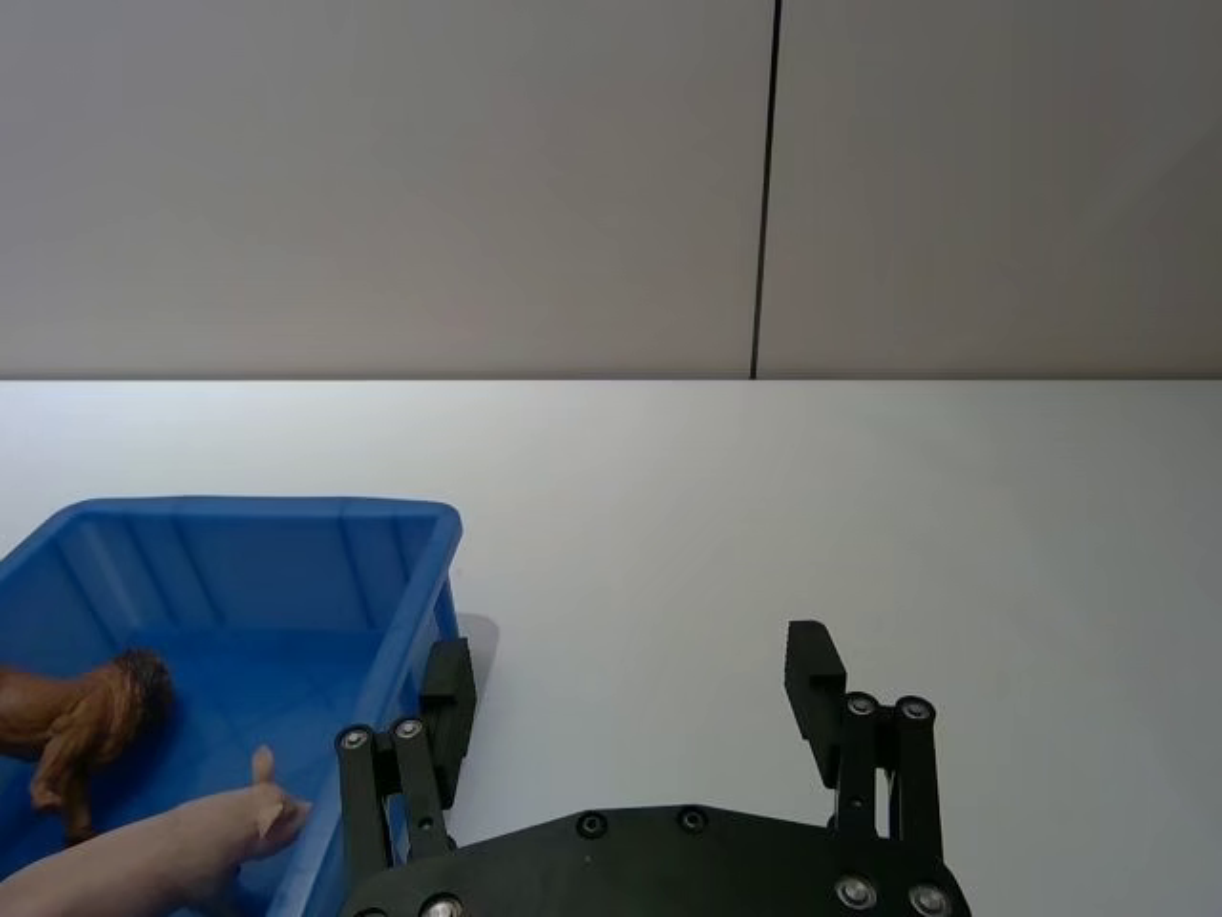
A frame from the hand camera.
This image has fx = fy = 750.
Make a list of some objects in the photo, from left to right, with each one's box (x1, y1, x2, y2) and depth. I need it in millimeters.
1. blue plastic bin: [0, 497, 462, 917]; 350 mm
2. brown toy horse: [0, 650, 174, 844]; 265 mm
3. pink toy pig: [0, 747, 311, 917]; 221 mm

